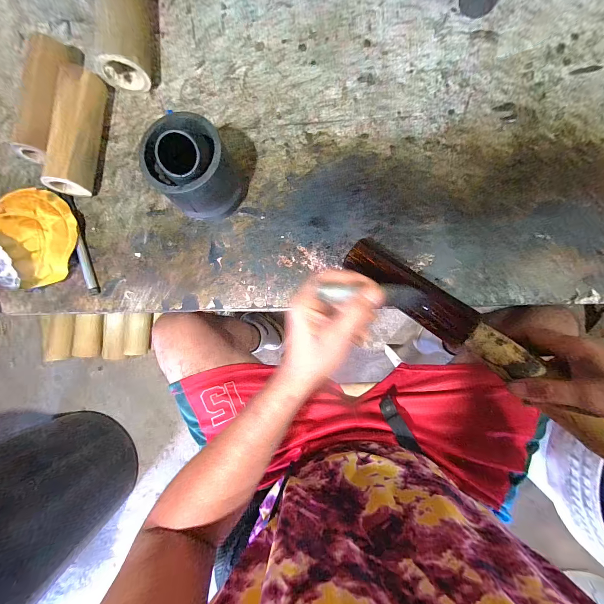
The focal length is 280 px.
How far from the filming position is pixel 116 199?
444 mm

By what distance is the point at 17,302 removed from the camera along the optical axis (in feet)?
1.455

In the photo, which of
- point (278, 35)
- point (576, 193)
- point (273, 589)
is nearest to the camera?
point (273, 589)

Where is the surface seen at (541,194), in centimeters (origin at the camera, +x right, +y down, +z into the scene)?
(34.9, -15.7, 40.5)

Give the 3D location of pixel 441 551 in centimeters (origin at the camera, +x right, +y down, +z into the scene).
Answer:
(11.5, 20.6, 23.0)

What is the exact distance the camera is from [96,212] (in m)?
0.445

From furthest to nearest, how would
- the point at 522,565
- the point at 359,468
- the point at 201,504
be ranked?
the point at 359,468 > the point at 201,504 > the point at 522,565

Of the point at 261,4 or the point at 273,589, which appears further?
the point at 261,4

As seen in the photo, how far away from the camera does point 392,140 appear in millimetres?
420

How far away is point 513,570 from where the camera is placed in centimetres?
21.1

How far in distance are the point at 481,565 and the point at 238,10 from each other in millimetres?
751

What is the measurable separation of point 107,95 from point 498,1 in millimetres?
613

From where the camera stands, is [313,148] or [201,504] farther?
[313,148]

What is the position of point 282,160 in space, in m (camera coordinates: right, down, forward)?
(-0.031, -0.219, 0.432)

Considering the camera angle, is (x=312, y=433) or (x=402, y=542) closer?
(x=402, y=542)

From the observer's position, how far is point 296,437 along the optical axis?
1.387 feet

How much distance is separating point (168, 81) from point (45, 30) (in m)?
0.238

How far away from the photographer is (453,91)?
1.373ft

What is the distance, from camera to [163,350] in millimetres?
452

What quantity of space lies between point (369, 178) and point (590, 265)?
33.5 cm

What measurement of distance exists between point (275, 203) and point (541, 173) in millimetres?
391

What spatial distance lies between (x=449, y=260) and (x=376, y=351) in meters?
0.574

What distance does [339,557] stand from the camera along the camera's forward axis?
220 mm
